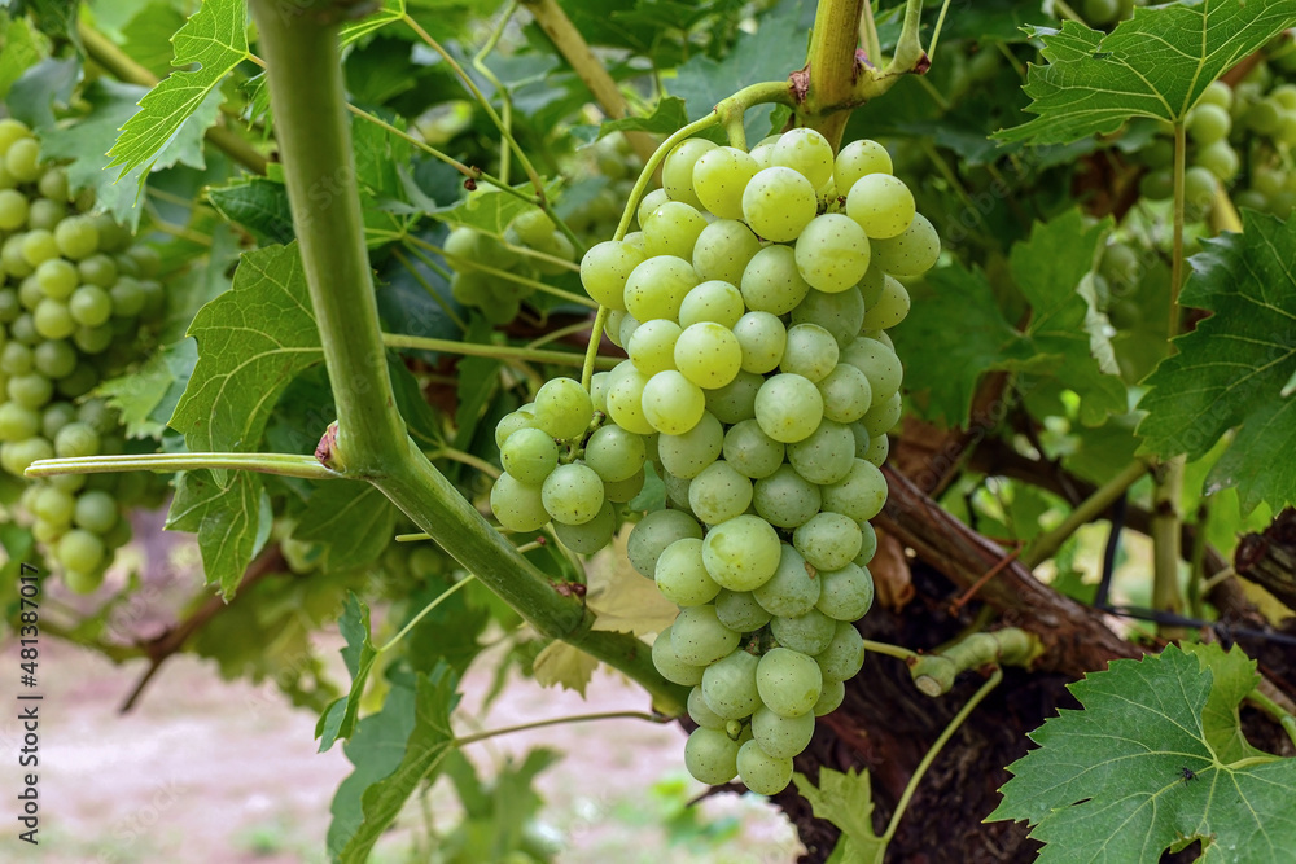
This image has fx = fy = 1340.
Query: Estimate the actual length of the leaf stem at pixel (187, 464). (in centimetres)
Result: 7.5
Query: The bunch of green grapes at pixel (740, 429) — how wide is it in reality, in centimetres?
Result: 9.4
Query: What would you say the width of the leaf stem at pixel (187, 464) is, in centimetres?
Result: 0.4
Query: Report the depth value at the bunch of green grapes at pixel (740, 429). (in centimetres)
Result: 32.9
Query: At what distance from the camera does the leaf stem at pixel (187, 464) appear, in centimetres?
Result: 32.8
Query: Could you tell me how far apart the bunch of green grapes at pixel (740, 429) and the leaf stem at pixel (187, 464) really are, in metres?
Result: 0.136
